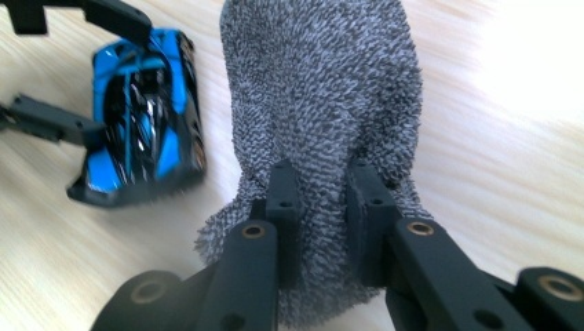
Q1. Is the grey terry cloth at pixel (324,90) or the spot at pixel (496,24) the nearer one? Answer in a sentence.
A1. Comparing the grey terry cloth at pixel (324,90) and the spot at pixel (496,24), the smaller distance from the camera belongs to the grey terry cloth at pixel (324,90).

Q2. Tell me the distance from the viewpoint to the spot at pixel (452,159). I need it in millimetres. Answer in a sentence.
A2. The z-distance from the camera to the spot at pixel (452,159) is 180 millimetres.

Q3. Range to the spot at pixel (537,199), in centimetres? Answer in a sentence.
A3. The estimated depth of the spot at pixel (537,199) from the camera is 17 centimetres.

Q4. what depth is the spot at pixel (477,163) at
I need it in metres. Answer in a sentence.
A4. Looking through the camera, the spot at pixel (477,163) is about 0.18 metres away.

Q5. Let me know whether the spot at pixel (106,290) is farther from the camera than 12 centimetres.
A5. yes

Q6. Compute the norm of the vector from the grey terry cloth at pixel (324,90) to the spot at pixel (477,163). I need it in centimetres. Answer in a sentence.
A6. A string stretched from the grey terry cloth at pixel (324,90) to the spot at pixel (477,163) would measure 14 centimetres.

